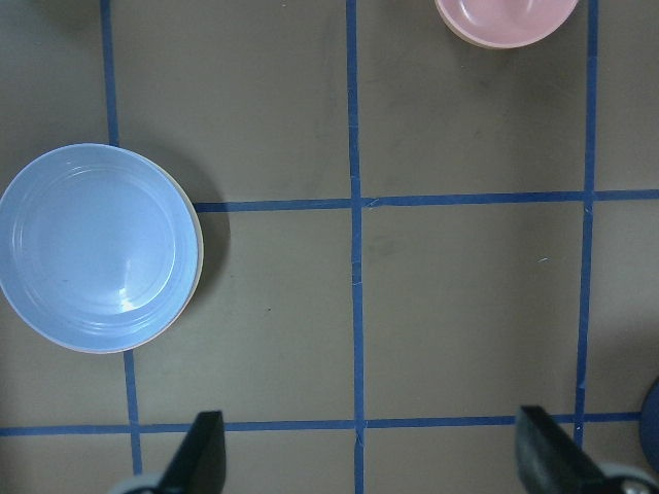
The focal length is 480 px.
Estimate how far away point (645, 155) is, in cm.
48.6
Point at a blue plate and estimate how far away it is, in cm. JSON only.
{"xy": [98, 247], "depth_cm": 49.7}
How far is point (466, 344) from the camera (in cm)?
51.0
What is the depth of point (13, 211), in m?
0.47
